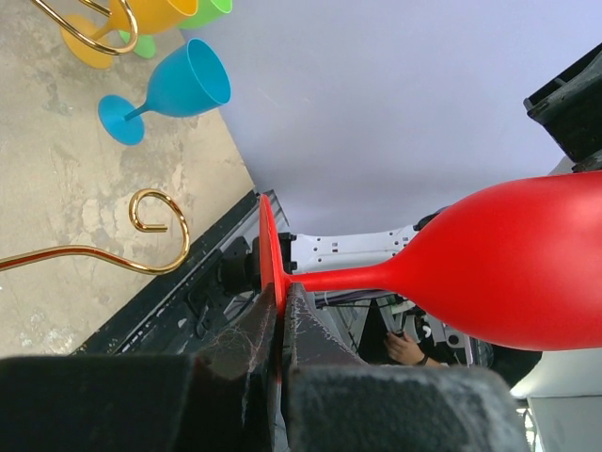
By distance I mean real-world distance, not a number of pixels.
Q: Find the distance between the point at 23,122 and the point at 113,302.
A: about 22.8 cm
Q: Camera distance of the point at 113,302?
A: about 44.9 cm
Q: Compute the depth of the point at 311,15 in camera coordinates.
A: about 67.8 cm
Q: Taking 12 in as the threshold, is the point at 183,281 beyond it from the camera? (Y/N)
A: Y
